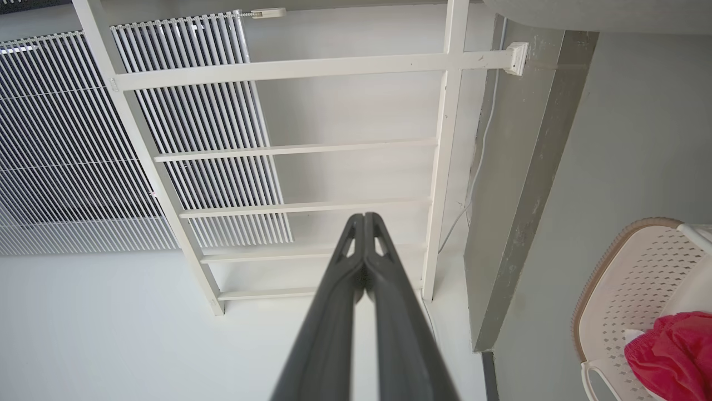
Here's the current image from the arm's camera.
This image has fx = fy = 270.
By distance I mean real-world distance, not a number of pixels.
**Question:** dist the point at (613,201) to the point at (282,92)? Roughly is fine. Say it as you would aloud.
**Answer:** Ninety-five centimetres.

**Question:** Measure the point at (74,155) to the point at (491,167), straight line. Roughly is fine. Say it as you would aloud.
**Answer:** One hundred fifty centimetres.

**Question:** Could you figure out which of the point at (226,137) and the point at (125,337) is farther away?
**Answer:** The point at (125,337).

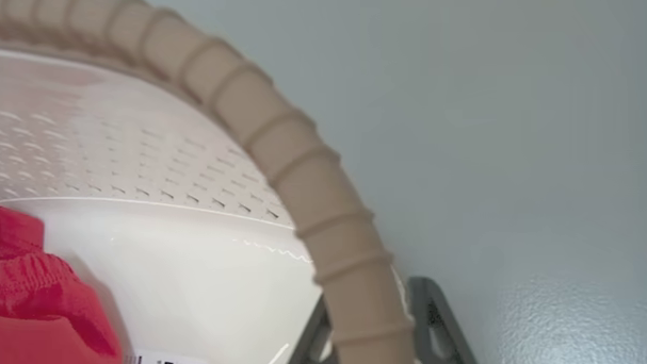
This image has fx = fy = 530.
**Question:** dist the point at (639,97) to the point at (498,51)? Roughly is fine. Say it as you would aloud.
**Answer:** Six centimetres.

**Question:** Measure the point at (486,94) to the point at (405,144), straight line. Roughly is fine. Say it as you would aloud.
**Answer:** Four centimetres.

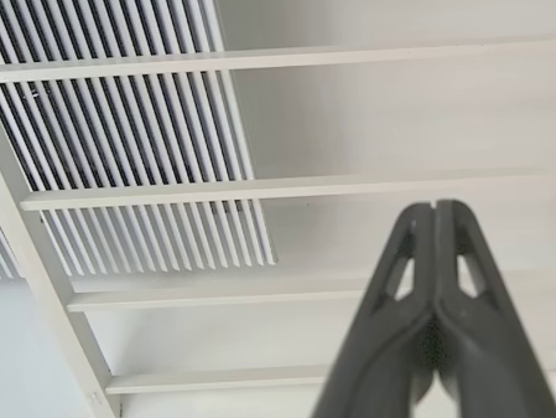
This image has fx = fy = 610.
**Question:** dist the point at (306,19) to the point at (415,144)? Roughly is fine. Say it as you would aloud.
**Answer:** Thirty centimetres.

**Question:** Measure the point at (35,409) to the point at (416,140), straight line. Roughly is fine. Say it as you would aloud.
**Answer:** Eighty-nine centimetres.

